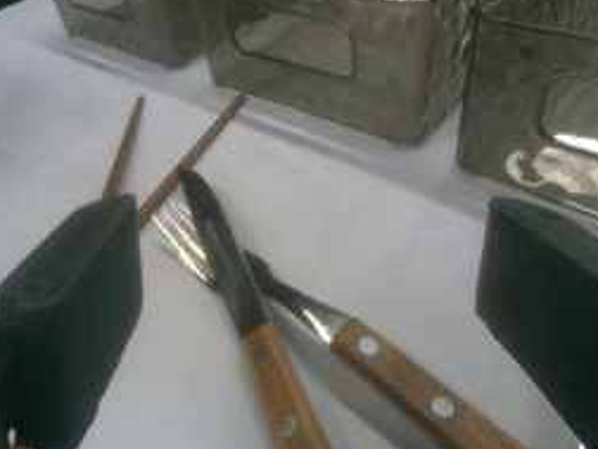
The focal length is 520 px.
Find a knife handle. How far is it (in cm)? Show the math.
Location: (461, 428)
Edges: (427, 431), (455, 396)
Size in pixels = sqrt((455 - 427)^2 + (431 - 396)^2) = 45 px
True size: about 1.3 cm
Distance from the camera = focal length * true size / size in pixels = 520 * 1.3 / 45 = 15.0 cm
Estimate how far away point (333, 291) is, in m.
0.205
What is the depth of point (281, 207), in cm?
24.5
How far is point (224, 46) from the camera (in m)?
0.311
